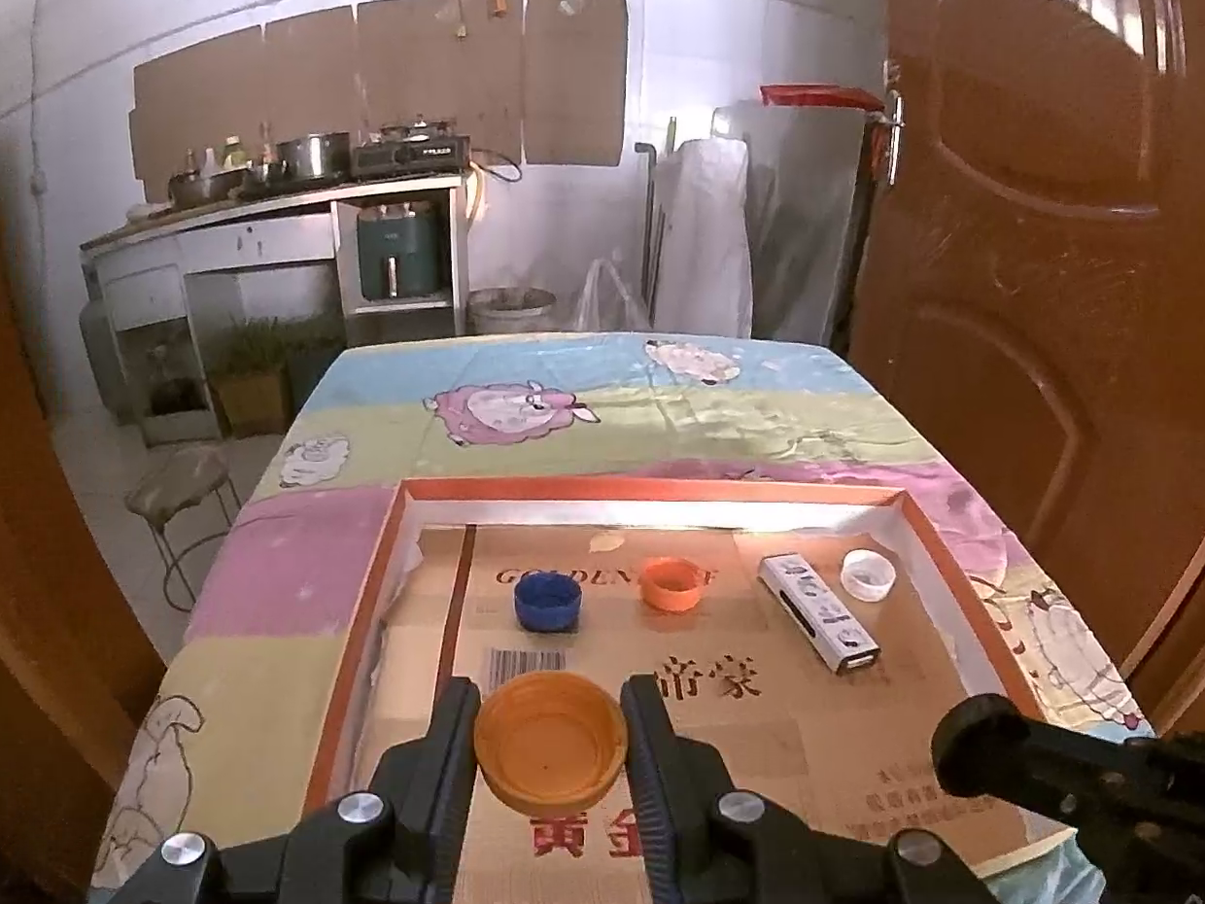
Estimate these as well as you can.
<question>Would the small orange cap at pixel [672, 585] have to move rightward in the image to sit directly above or below the white cap at pixel [869, 575]?</question>
<answer>yes</answer>
<question>Should someone behind the camera, looking the same way, grab the white cap at pixel [869, 575] with their left or right hand if they want to reach across their body?</question>
<answer>left</answer>
<question>If the shallow cardboard tray at pixel [376, 600] were nudged away from the picture's centre line, which way would it travel, left or right?</question>
<answer>left</answer>
<question>If the camera swivels sideways, in which direction, left or right, is the white oblong box at pixel [818, 624] lost before it is ever centred?</question>
<answer>left</answer>
<question>If the shallow cardboard tray at pixel [376, 600] were pushed sideways toward the image's nearest edge, would it go left or right?</question>
<answer>left</answer>
<question>If a banner gradually covered the image from the bottom up, which of the small orange cap at pixel [672, 585] or the wide orange cap at pixel [551, 750] would be hidden first?</question>
<answer>the wide orange cap</answer>
